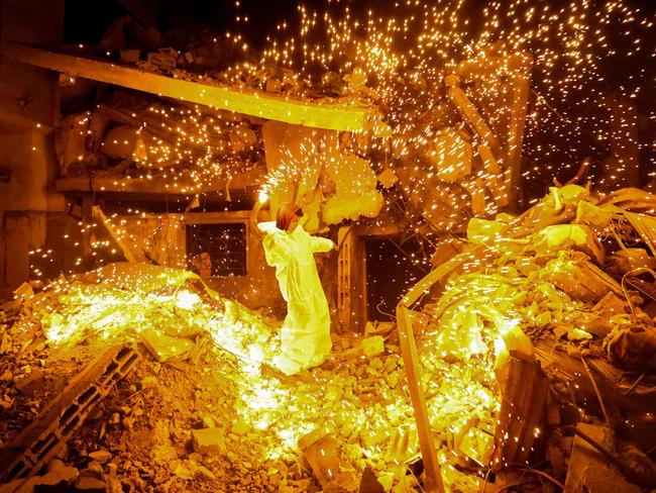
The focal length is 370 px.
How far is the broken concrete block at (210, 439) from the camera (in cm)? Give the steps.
Opposite edges: (192, 440), (225, 440)
True span ≈ 35.2 cm
Span in the image = 225 - 192 = 33 px
Depth = focal length * true span / span in the image = 370 * 35.2 / 33 = 394.7 cm
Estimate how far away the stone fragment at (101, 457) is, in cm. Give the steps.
Opposite edges: (88, 455), (112, 455)
True span ≈ 22.6 cm
Span in the image = 112 - 88 = 24 px
Depth = focal length * true span / span in the image = 370 * 22.6 / 24 = 348.4 cm
